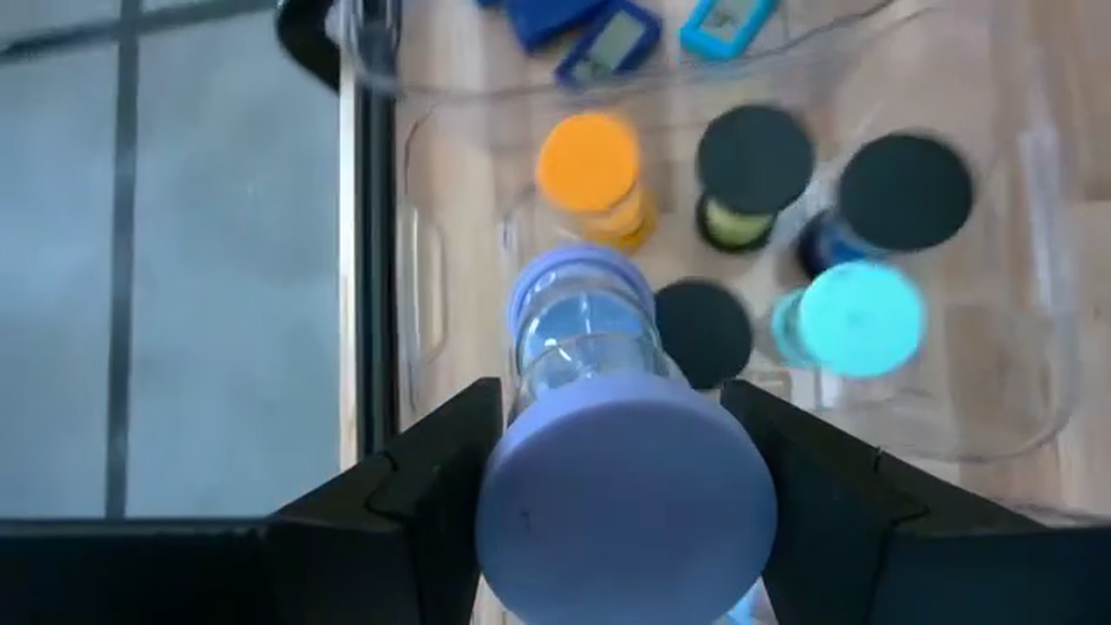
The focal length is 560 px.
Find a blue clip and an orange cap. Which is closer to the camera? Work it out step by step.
Blue clip: at (719, 32), depth ≈ 32.0 cm
Orange cap: at (587, 165), depth ≈ 24.3 cm
Depths: 24.3 < 32.0
Closer: orange cap
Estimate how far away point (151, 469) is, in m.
1.373
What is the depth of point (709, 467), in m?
0.077
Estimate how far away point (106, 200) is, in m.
1.473
